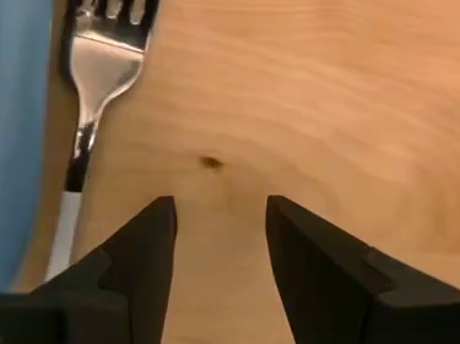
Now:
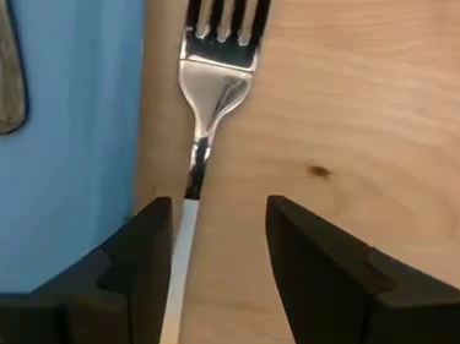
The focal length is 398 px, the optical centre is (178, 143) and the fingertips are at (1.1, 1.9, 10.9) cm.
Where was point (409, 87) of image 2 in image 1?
[300, 79]
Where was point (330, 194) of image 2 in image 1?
[221, 187]
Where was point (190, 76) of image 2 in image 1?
[78, 54]
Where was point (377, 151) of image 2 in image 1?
[268, 142]
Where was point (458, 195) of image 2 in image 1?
[339, 187]
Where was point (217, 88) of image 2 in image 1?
[107, 70]
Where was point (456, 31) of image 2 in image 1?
[345, 27]
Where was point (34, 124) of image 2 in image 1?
out of view
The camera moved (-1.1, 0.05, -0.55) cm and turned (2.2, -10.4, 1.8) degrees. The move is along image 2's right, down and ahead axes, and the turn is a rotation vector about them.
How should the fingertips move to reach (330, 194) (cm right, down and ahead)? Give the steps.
Match in image 1: (221, 187)
Lens distortion: small
With the camera's turn undone = (221, 187) rotated by (-2.2, 10.4, -1.8) degrees = (299, 202)
Disparity in x = 299 - 330 = -31 px
Pixels from centre = 299 - 178 = 121 px
Depth = (focal length × move right - pixels from centre × move ahead) / disparity = (398 × (-1.1) - 121 × (-0.55)) / (-31) = (-437.8 - (-66.55)) / (-31) = -371.25 / (-31) = 12.0 cm
Right of the camera = (x - centre x) × depth / focal length = (330 - 178) × 12.0 / 398 = 4.6 cm
Down from the camera = (y - centre y) × depth / focal length = (194 - 143) × 12.0 / 398 = 1.5 cm
From the fingertips = (right, down, depth) - fingertips = (4.6, 1.5, 12.0) - (1.1, 1.9, 10.9) = (3.5, -0.4, 1.1) cm
Between the fingers? maybe
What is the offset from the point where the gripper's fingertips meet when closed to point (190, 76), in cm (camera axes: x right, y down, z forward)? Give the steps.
Match in image 1: (78, 54)
Lens distortion: small
With the camera's turn undone = (78, 54) rotated by (-2.2, 10.4, -1.8) degrees = (150, 74)
Disparity in x = 150 - 190 = -40 px
Pixels from centre = 150 - 178 = -28 px
Depth = (focal length × move right - pixels from centre × move ahead) / disparity = (398 × (-1.1) - (-28) × (-0.55)) / (-40) = (-437.8 - 15.4) / (-40) = -453.2 / (-40) = 11.3 cm
Right of the camera = (x - centre x) × depth / focal length = (190 - 178) × 11.3 / 398 = 0.3 cm
Down from the camera = (y - centre y) × depth / focal length = (76 - 143) × 11.3 / 398 = -1.9 cm
From the fingertips = (right, down, depth) - fingertips = (0.3, -1.9, 11.3) - (1.1, 1.9, 10.9) = (-0.8, -3.8, 0.4) cm
Between the fingers? no
